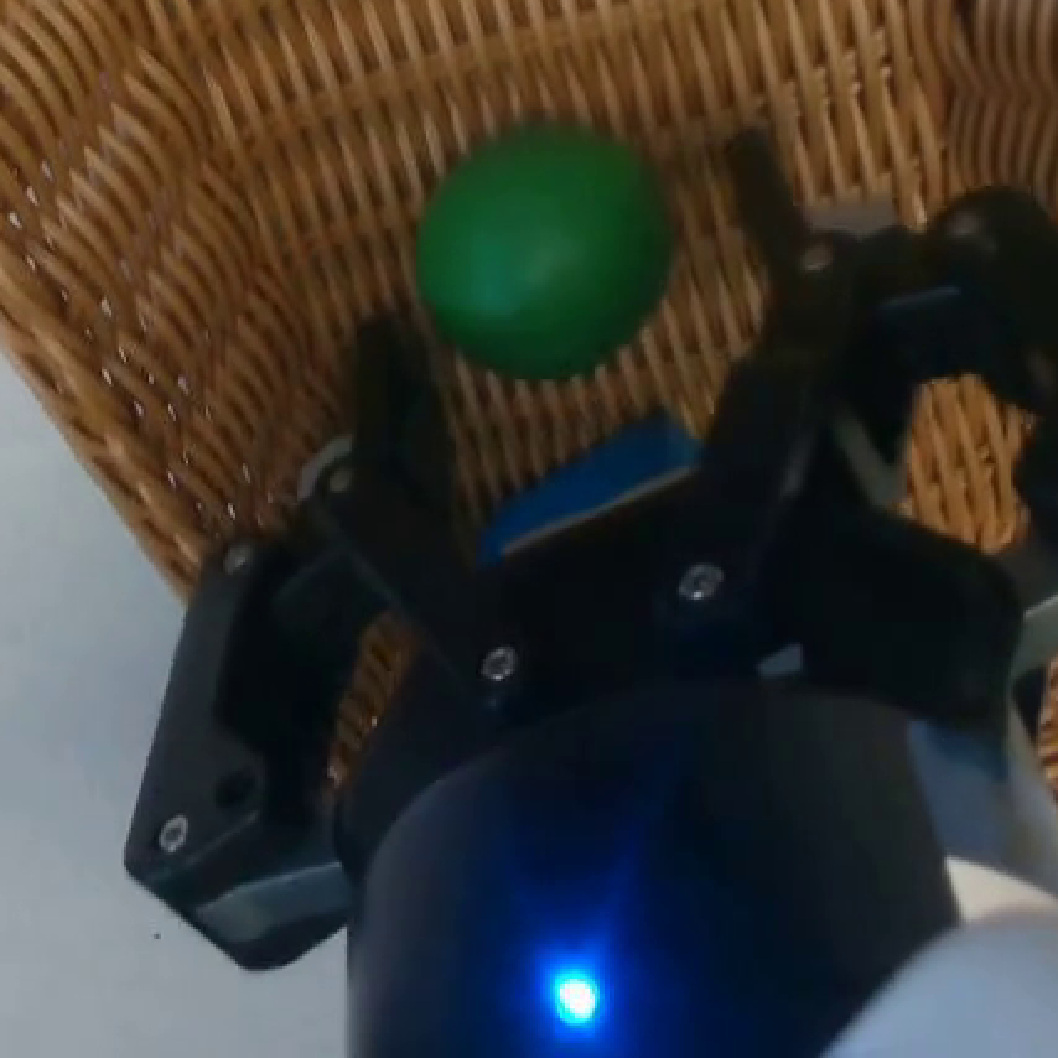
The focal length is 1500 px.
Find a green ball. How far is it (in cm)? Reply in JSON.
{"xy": [546, 249], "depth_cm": 24.1}
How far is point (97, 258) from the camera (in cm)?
25.6
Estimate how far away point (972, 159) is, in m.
0.267
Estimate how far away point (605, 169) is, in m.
0.246
